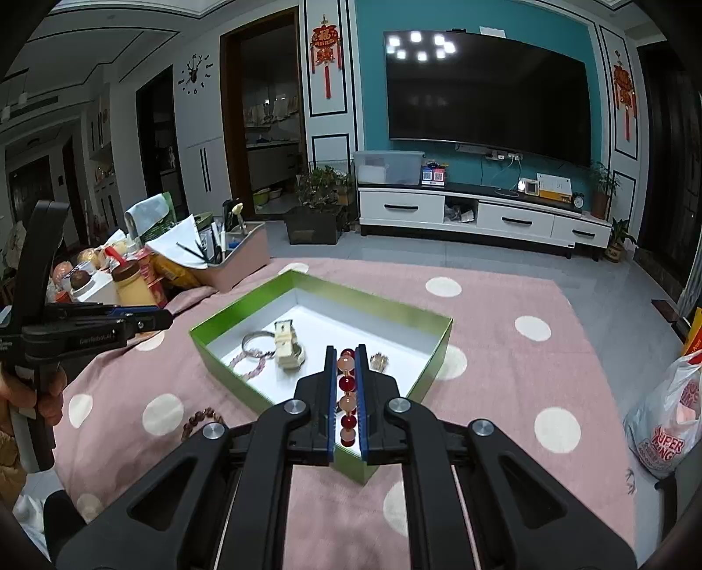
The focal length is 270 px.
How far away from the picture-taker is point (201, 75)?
6.182ft

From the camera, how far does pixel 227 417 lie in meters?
0.28

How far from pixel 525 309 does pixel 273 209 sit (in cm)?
294.6

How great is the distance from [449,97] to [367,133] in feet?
2.34

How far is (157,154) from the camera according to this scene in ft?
9.58

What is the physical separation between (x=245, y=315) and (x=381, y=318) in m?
0.20

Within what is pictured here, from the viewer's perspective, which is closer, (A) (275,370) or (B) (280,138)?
(A) (275,370)

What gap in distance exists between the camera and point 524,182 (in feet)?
5.31

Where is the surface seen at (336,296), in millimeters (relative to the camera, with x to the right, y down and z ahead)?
(-16, 17, 410)

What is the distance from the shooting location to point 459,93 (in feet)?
4.81

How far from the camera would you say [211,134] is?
2.23 metres

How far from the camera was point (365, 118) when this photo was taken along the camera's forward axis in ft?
5.97

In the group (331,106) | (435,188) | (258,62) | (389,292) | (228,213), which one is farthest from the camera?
(258,62)

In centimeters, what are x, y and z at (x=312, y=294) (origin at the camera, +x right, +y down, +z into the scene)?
(-5.7, 1.7, 44.2)

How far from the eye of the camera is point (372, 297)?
36.8cm

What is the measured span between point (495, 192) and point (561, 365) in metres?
1.71

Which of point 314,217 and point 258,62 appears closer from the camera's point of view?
point 314,217
